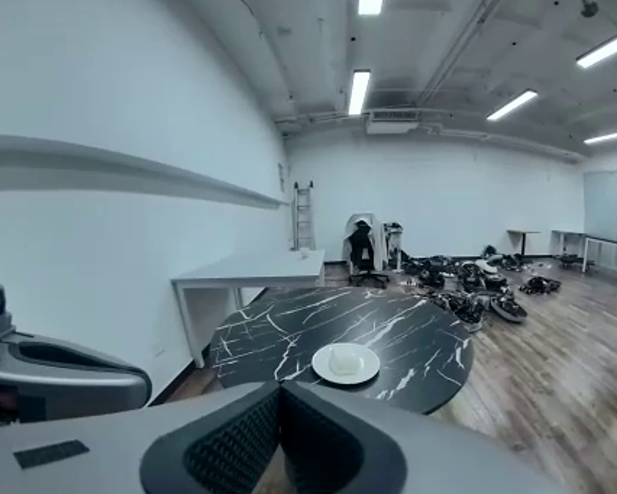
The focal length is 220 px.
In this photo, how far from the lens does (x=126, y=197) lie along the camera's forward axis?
98.1 centimetres

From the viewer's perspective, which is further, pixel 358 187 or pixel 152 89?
pixel 358 187

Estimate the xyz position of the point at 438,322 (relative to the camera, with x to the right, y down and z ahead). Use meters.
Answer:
(0.423, 0.232, 0.636)

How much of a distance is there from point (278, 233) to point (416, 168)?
330.3cm

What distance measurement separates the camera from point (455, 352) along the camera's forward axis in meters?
0.469

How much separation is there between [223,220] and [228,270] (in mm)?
865

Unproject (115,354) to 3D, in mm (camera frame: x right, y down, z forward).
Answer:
(-971, 526, 774)

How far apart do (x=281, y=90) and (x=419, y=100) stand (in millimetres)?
2732

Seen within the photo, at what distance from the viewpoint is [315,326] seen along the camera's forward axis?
0.667 m

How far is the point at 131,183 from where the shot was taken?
1.012 metres

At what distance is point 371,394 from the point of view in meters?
0.365

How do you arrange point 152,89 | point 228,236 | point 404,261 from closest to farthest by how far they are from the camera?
1. point 152,89
2. point 228,236
3. point 404,261

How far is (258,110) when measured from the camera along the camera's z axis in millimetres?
3073

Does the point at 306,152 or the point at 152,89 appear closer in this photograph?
the point at 152,89

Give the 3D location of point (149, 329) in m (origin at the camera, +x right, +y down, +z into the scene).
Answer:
(-0.946, 0.482, 1.051)

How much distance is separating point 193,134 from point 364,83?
7.747 feet

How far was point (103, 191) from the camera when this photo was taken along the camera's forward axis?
82.8cm

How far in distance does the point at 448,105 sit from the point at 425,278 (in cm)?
368.8

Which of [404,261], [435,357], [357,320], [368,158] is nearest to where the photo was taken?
[435,357]

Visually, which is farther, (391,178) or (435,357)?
(391,178)

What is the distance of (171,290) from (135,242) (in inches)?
16.86

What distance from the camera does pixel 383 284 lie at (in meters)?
3.250

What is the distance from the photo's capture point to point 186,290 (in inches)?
57.32
